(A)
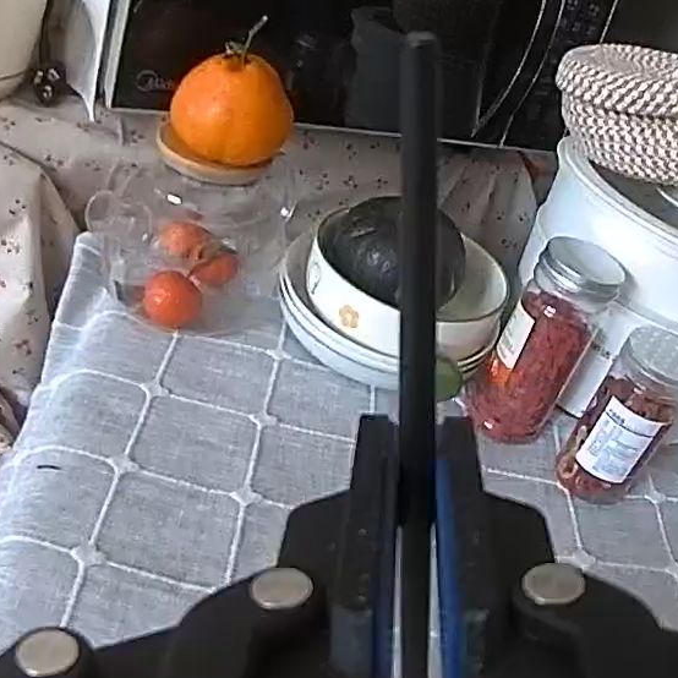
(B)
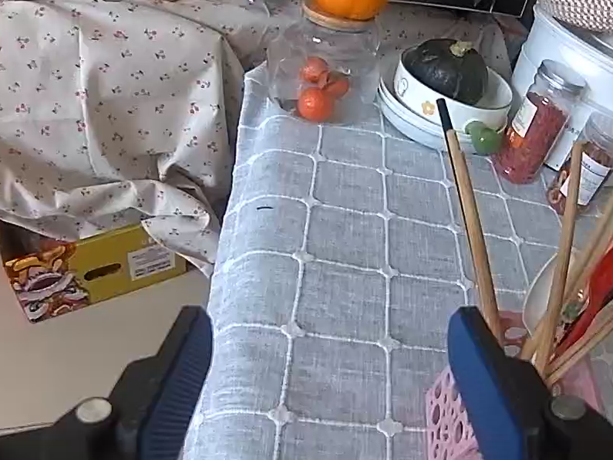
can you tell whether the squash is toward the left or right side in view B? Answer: Right.
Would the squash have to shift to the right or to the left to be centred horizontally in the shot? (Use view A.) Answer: Right.
